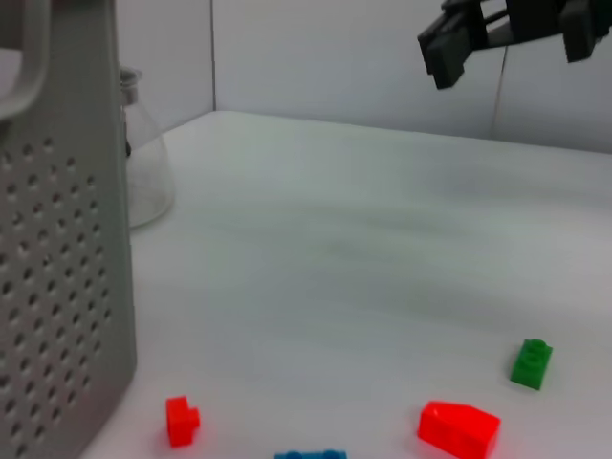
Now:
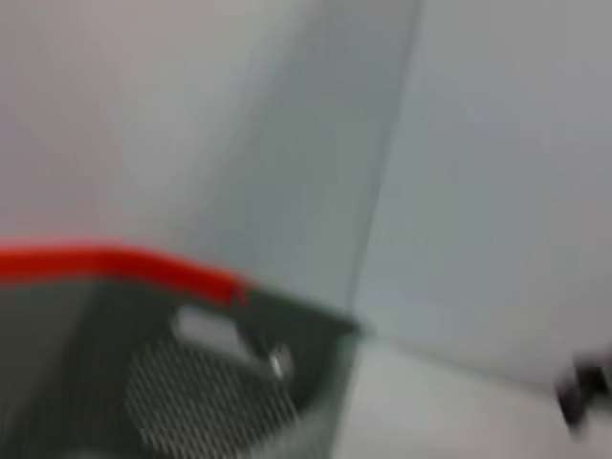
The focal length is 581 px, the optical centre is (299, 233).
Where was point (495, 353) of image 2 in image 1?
[375, 65]
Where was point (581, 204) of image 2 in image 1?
out of view
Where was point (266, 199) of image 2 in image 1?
out of view
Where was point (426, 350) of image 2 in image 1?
[301, 82]
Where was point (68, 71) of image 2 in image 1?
out of view
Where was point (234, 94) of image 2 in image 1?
out of view
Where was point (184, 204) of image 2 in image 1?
out of view
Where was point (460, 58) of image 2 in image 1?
out of view
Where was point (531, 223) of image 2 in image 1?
out of view
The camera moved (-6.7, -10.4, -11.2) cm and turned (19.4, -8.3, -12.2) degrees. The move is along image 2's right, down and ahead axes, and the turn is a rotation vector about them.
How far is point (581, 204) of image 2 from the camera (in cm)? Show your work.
Same point in image 1: out of view, so can't triangulate
Depth by eye: about 85.7 cm
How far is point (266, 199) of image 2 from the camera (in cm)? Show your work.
Same point in image 1: out of view, so can't triangulate
Depth by eye: about 69.0 cm
